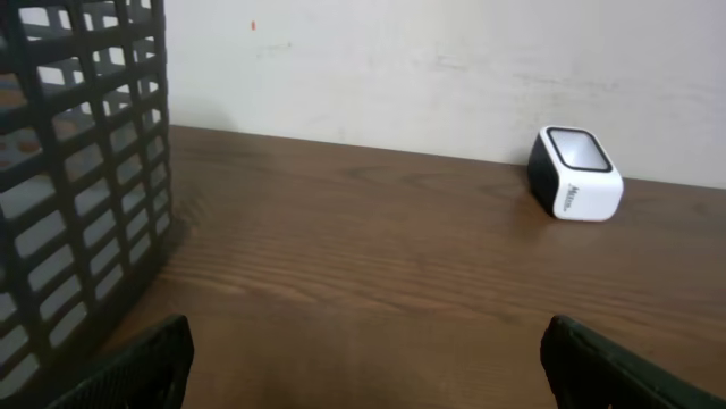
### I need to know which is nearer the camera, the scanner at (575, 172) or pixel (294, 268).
Pixel (294, 268) sits closer.

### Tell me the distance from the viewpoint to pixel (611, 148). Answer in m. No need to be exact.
I'd estimate 0.60 m.

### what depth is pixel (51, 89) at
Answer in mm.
About 177 mm from the camera.

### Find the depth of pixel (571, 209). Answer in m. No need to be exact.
Approximately 0.47 m.

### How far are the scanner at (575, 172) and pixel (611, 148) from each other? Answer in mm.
The distance is about 205 mm.

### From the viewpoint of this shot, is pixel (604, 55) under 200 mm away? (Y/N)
N.

